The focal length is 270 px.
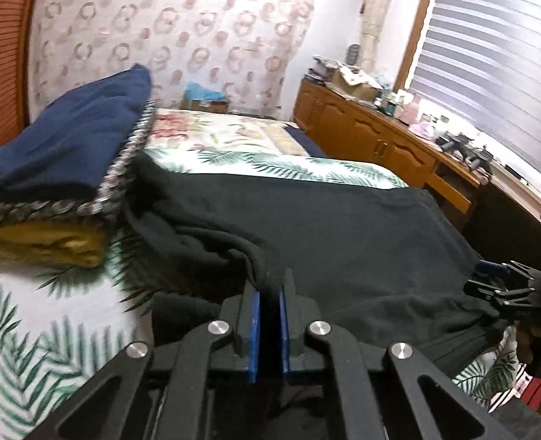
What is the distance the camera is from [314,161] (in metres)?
0.503

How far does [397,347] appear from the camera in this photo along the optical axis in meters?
0.066

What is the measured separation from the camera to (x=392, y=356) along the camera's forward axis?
6.3 centimetres

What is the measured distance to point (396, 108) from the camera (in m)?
1.697

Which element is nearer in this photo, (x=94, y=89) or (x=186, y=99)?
(x=94, y=89)

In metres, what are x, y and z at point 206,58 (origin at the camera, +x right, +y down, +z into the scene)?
(-0.510, -1.271, 1.770)

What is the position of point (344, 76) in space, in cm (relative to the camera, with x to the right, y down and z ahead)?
(55.7, -107.2, 172.6)

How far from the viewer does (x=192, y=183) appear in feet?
1.035

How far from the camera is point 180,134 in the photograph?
1.116 meters

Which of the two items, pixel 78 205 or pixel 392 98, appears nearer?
pixel 78 205

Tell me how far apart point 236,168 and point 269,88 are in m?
2.024

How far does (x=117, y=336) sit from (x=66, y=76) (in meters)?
2.184

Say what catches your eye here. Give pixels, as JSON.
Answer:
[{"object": "window blind", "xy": [502, 62]}]

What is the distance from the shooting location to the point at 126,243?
232 millimetres

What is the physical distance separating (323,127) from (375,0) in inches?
51.27

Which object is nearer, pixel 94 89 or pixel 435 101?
pixel 94 89

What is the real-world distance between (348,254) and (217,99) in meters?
1.956

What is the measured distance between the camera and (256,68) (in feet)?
6.461
